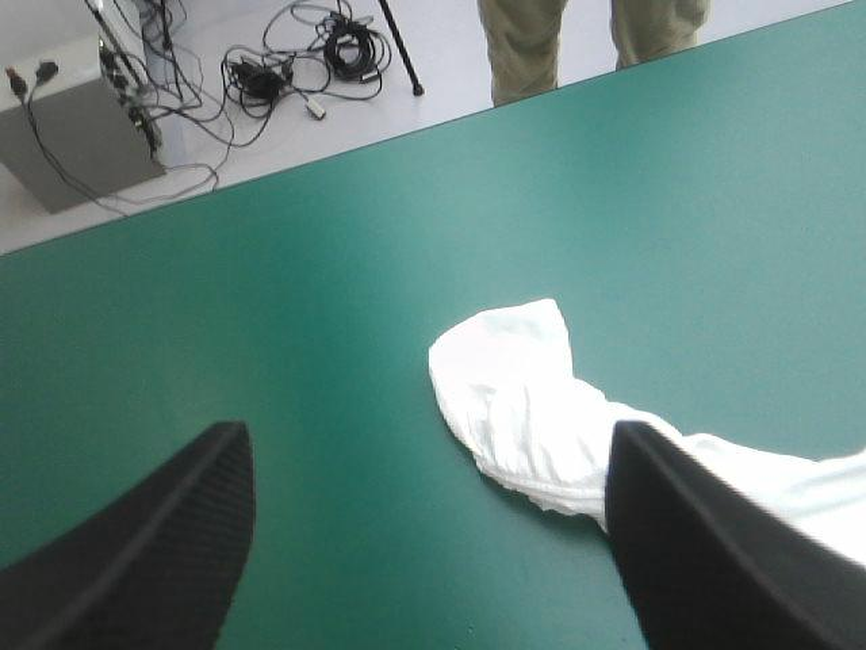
[request] How far does the T-shirt near 521,408 sit from the gripper fingertips (centimeters)?
[reply] It's 35.3 centimeters.
